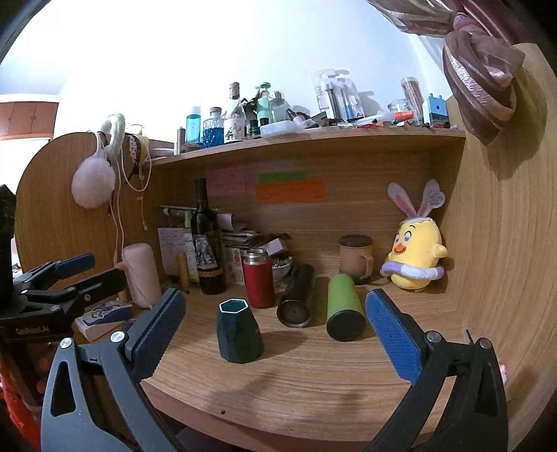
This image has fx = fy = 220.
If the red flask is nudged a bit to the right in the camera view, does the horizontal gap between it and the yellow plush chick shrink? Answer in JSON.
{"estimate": "yes"}
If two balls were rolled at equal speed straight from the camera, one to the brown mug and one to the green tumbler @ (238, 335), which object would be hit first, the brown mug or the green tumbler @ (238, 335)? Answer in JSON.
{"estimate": "the green tumbler"}
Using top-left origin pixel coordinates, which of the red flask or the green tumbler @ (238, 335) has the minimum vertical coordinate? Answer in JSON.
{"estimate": "the red flask"}
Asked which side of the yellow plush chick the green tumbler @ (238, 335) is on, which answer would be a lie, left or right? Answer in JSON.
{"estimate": "right"}
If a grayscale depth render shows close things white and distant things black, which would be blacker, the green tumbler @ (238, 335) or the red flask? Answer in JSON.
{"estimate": "the red flask"}
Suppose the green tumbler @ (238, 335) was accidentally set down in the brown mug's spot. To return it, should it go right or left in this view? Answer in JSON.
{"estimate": "left"}
